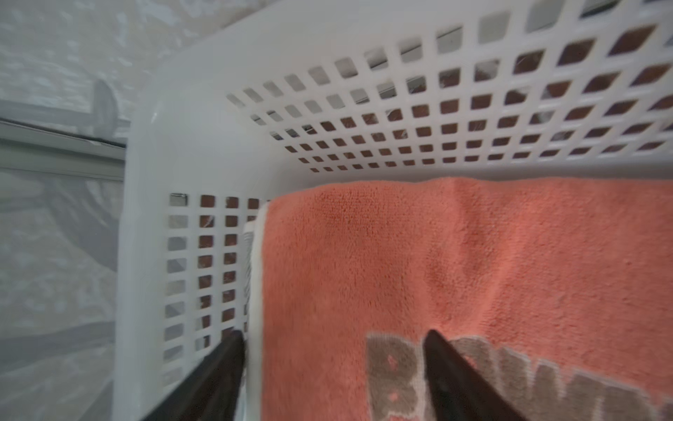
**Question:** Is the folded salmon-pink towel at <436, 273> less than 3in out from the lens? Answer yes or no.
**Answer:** No.

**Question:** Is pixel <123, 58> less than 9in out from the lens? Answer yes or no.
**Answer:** Yes.

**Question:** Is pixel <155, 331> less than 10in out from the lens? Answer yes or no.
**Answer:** Yes.

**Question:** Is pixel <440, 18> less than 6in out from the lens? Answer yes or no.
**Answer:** Yes.

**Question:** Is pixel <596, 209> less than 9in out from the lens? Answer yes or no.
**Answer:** Yes.

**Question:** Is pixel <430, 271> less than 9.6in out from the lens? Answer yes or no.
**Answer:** Yes.

